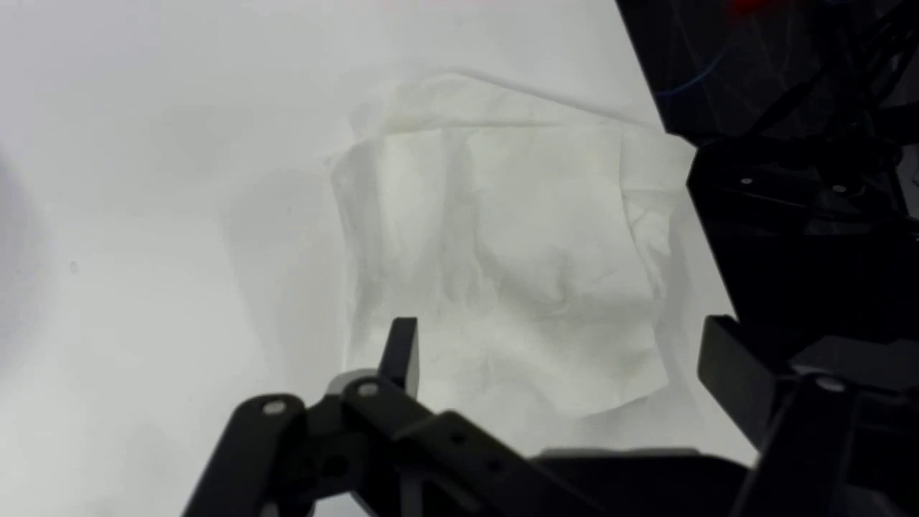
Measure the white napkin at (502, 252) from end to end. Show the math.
Physical size ≈ 12.5 cm
Opposite edges: (483, 415), (521, 93)
Apparent size = √((521 − 483)² + (415 − 93)²) = 324 px
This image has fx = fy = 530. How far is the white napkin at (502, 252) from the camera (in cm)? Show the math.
Distance = focal length × physical size ÷ apparent size = 530 × 12.5 ÷ 324 = 20.4 cm
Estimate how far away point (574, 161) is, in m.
0.207
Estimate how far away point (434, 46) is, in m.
0.195
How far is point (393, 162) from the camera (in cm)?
19.3
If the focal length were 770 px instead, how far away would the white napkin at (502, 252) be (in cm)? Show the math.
Distance = focal length × physical size ÷ apparent size = 770 × 12.5 ÷ 324 = 29.7 cm
